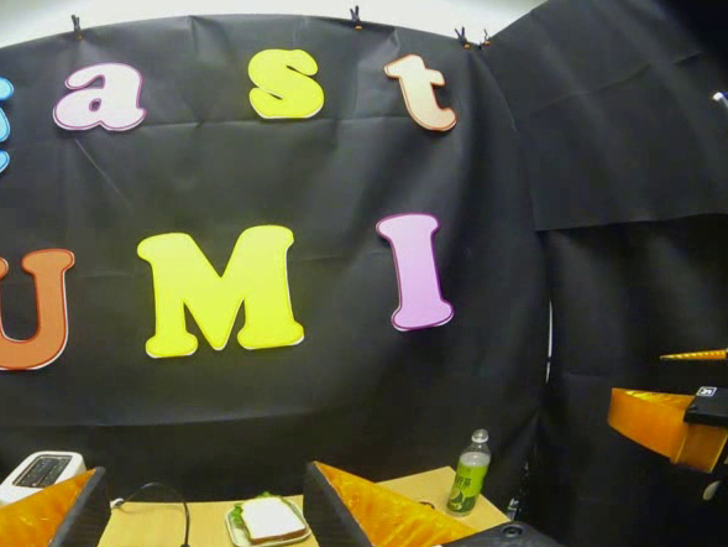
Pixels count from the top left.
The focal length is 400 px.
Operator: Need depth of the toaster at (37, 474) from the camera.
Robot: 412 millimetres.
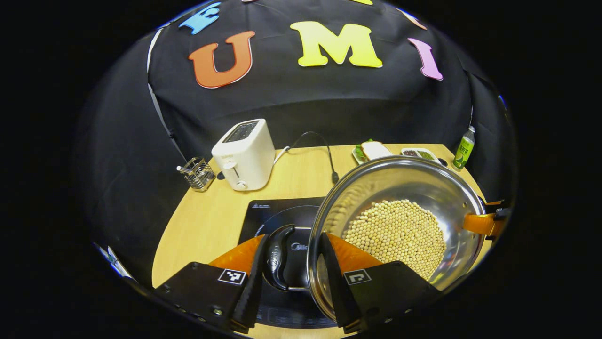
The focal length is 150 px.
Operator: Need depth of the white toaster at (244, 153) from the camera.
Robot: 336 millimetres.
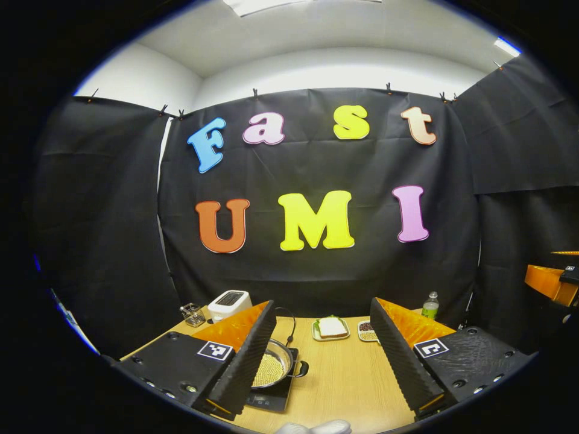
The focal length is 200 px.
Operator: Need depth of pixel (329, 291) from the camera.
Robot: 827 millimetres.
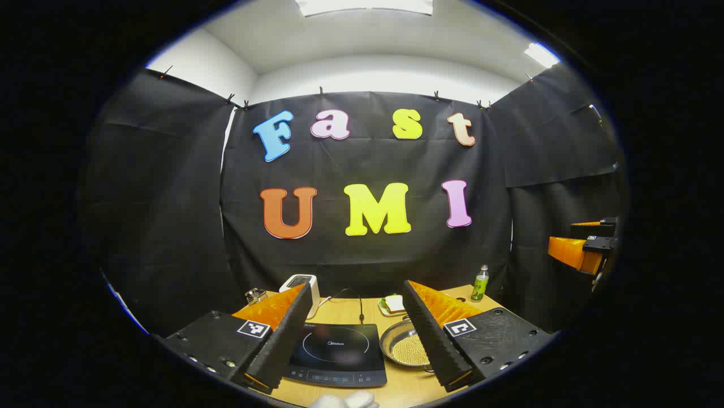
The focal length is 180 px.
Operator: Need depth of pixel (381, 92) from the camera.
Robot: 949 millimetres.
